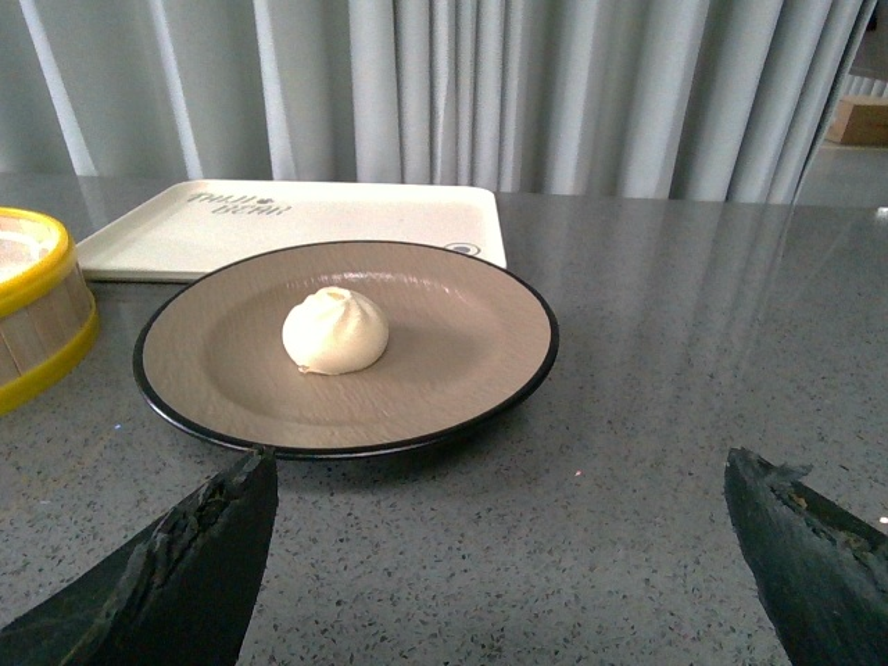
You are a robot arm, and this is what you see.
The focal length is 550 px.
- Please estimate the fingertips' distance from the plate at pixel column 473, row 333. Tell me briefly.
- About 23.2 centimetres straight-line.
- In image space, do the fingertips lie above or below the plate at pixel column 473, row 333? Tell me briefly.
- The fingertips appear below the plate at pixel column 473, row 333 in the picture.
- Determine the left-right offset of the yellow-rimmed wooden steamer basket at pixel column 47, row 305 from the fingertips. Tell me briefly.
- Approximately 24.1 centimetres left.
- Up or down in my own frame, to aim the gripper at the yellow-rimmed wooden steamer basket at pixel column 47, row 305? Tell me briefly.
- The gripper should go down.
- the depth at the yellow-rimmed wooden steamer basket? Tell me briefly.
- Close to 32.1 centimetres.
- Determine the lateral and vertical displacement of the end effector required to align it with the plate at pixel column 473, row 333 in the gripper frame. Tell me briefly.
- Move 0.9 centimetres right and 9.3 centimetres down.
